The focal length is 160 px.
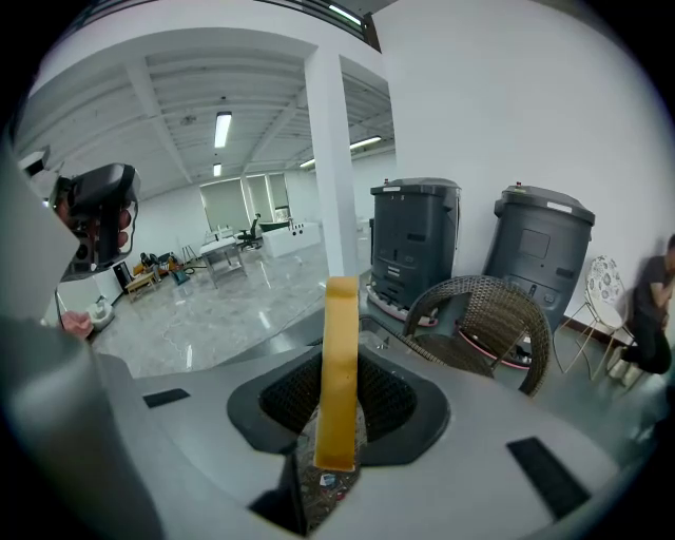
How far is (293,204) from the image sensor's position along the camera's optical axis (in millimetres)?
5437

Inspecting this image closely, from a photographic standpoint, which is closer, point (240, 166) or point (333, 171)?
point (333, 171)

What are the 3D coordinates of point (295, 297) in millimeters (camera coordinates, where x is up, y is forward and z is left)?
(-402, 2165, 601)

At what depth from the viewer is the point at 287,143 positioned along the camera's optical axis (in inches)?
129.22

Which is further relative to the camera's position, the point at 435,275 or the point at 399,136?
the point at 399,136

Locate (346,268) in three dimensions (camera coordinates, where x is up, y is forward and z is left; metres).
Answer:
(0.008, 1.474, -0.071)

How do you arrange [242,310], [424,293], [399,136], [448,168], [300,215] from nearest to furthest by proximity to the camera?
1. [424,293]
2. [448,168]
3. [399,136]
4. [242,310]
5. [300,215]

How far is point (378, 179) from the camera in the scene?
4297 millimetres

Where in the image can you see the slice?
[340, 370]

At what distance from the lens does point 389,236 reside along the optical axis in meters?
1.09

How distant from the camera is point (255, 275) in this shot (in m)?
2.94

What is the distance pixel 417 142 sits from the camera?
1.27 meters

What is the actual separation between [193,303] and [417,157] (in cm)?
389.0

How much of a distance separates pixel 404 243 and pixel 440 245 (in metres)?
0.23

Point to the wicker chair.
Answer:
(485,317)

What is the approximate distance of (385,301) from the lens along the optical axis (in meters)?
1.28

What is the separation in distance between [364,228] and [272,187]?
12.028ft

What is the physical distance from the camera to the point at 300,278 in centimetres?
266.6

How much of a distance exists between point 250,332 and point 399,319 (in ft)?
5.15
